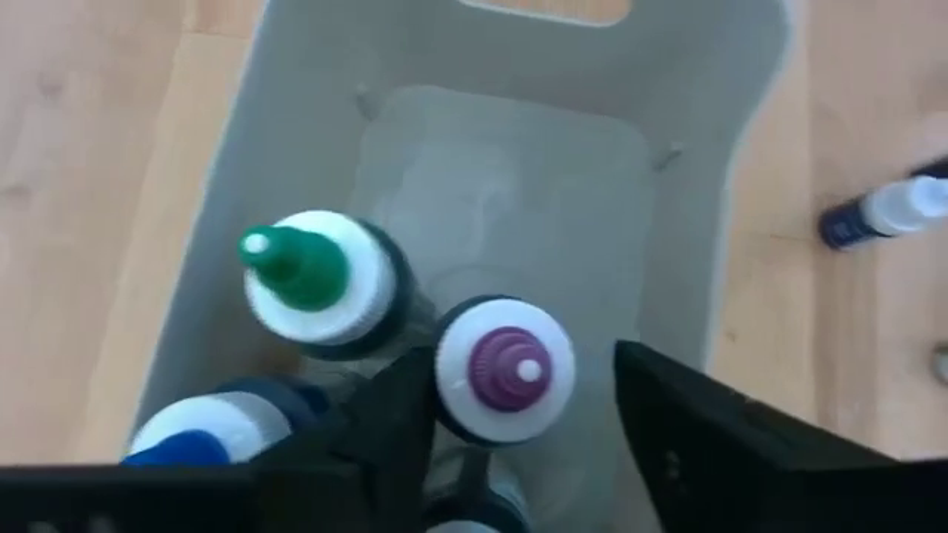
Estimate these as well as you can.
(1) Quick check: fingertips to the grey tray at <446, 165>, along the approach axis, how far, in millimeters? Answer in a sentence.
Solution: Depth-wise, along the approach, the grey tray at <446, 165> lies in front of the fingers by 108mm.
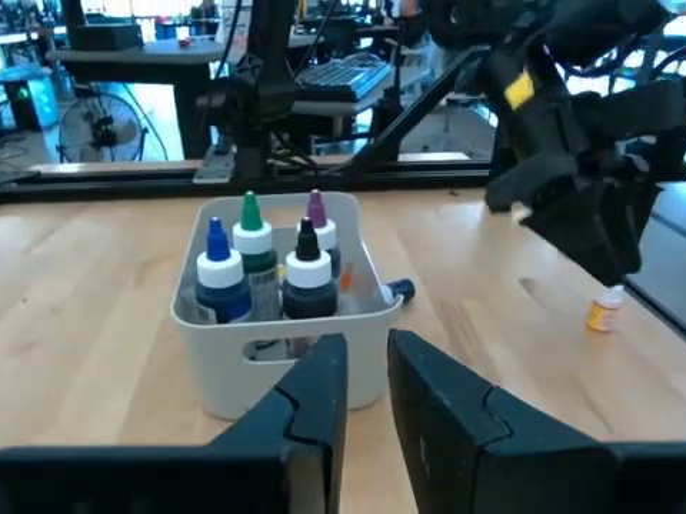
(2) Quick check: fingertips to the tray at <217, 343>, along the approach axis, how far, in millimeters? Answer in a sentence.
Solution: Depth-wise, along the approach, the tray at <217, 343> lies in front of the fingers by 130mm.
